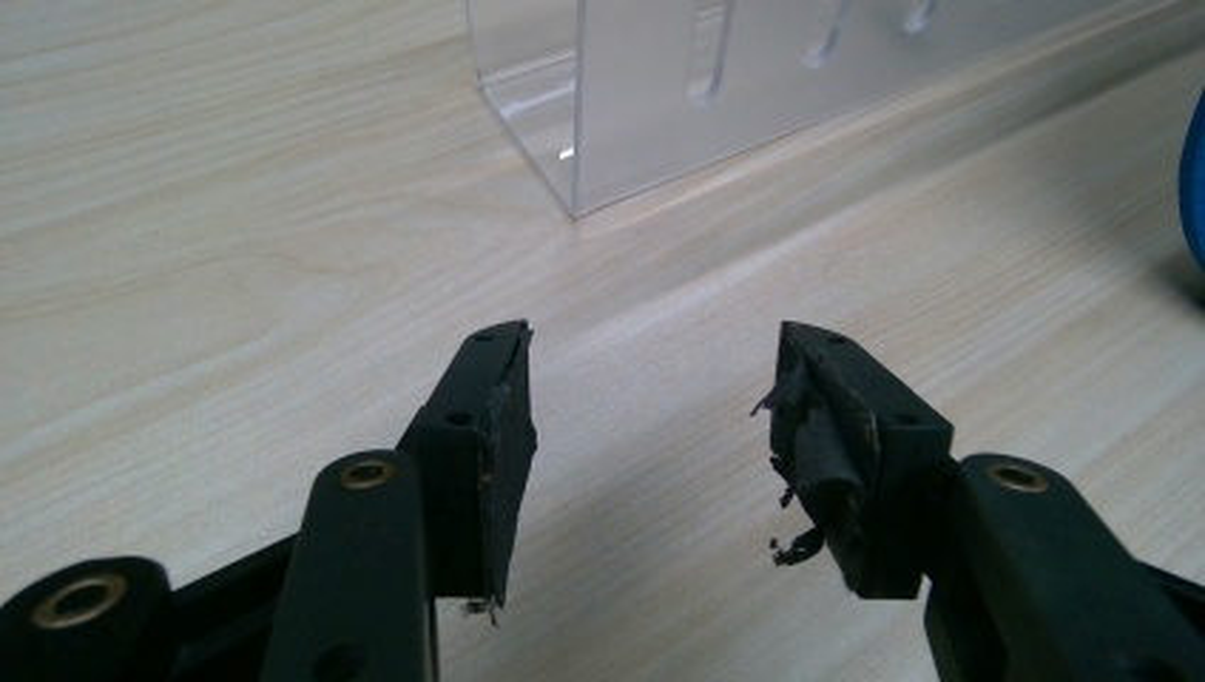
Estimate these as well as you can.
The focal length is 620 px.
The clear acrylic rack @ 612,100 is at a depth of 14.3 centimetres.
